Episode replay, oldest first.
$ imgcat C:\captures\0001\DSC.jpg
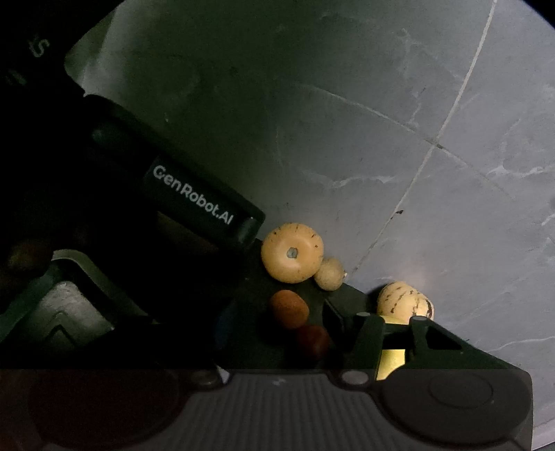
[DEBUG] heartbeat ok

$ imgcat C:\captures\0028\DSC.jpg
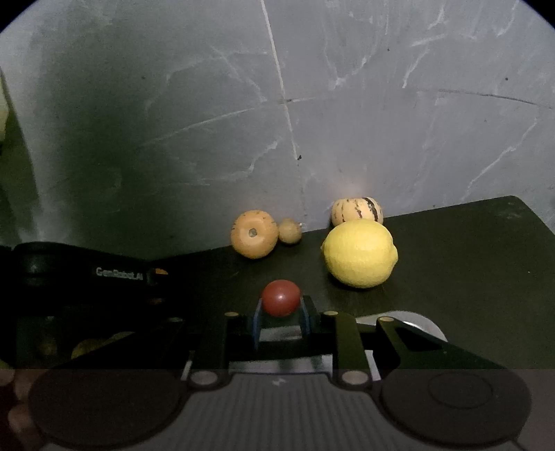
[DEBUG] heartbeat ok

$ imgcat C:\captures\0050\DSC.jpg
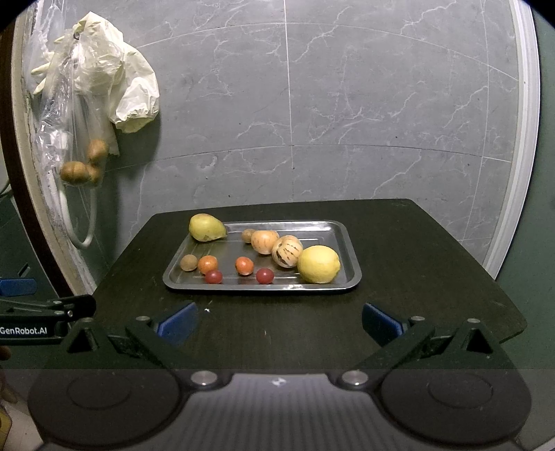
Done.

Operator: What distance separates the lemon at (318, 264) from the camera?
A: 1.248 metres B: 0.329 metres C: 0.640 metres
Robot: B
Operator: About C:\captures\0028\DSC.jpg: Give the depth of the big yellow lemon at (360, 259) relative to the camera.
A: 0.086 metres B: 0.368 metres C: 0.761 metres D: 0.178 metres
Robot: D
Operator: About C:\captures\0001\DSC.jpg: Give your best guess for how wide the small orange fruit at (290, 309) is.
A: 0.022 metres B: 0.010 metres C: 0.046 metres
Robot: A
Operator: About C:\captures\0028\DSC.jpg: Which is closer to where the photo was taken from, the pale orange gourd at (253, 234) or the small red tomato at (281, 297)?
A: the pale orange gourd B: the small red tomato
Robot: B
